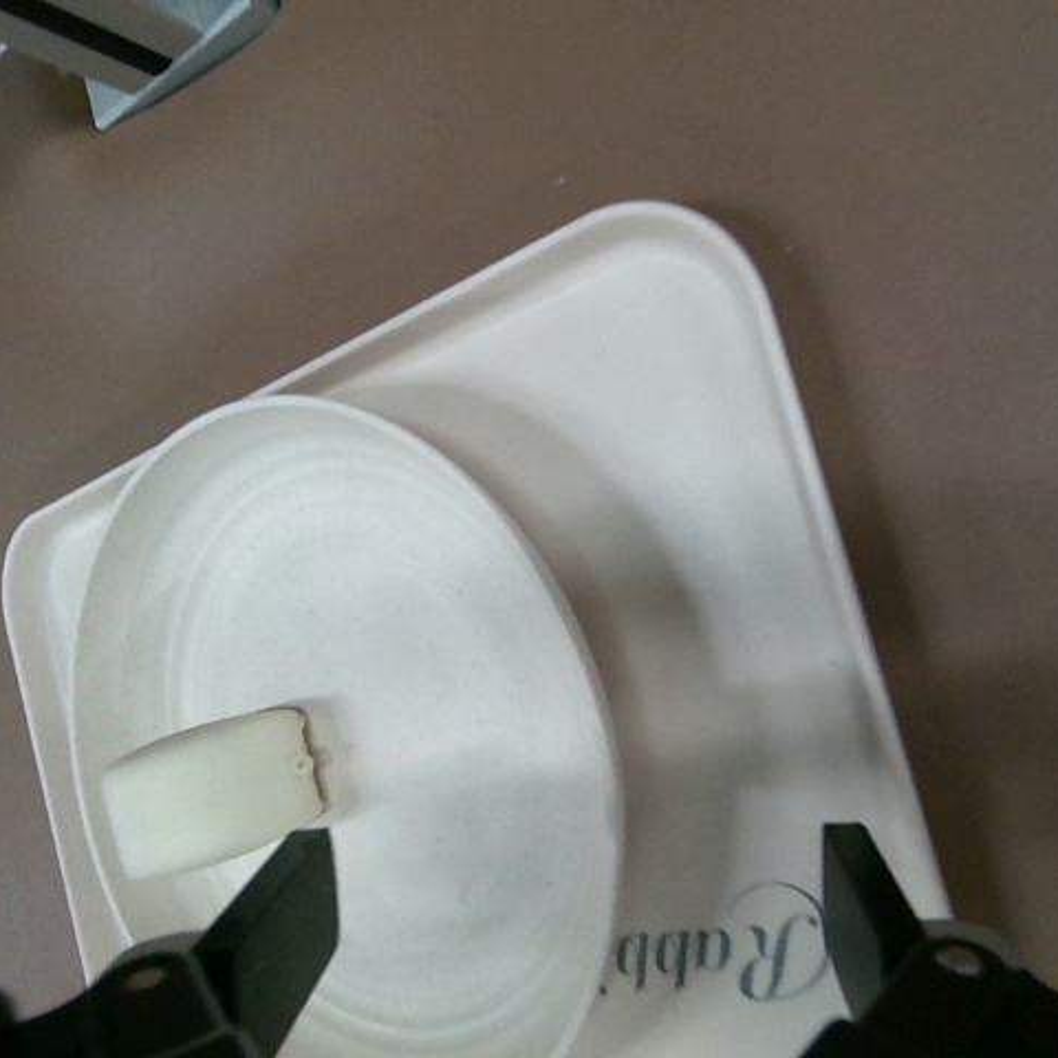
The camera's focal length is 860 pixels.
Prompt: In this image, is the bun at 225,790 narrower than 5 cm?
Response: Yes

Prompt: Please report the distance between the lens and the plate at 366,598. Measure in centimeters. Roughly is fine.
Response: 23

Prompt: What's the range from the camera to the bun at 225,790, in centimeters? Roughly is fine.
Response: 22

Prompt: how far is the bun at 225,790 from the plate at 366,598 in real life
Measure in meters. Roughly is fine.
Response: 0.06

